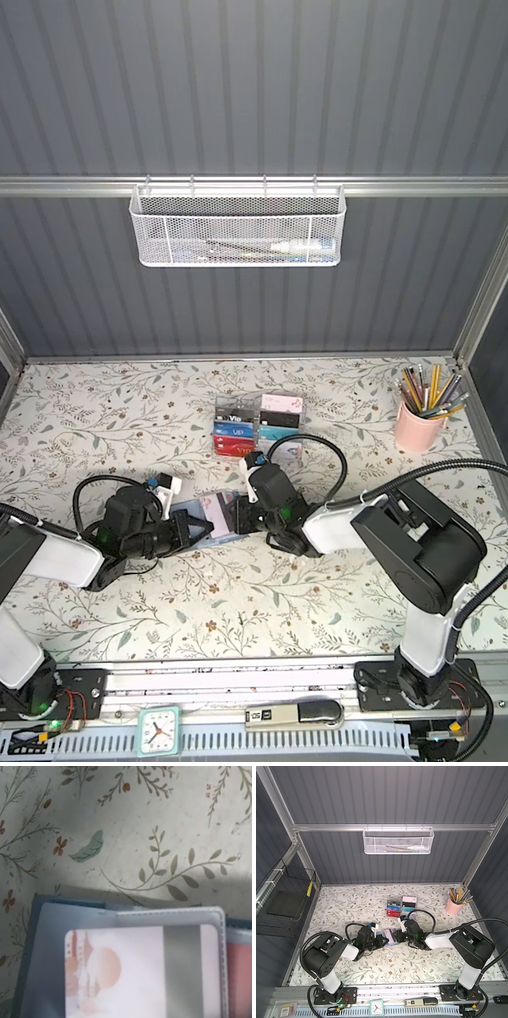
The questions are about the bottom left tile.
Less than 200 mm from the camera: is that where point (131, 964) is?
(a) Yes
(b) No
(a)
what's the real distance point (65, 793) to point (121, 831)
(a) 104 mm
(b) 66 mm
(b)
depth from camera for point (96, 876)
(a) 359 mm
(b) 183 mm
(b)
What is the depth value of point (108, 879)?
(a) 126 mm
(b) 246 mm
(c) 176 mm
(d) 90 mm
(c)
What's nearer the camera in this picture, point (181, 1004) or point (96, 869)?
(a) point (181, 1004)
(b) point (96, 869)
(a)
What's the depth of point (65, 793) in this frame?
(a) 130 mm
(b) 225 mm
(b)
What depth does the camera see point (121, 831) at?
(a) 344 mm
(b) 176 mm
(b)
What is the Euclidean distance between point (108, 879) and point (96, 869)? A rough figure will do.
12 mm
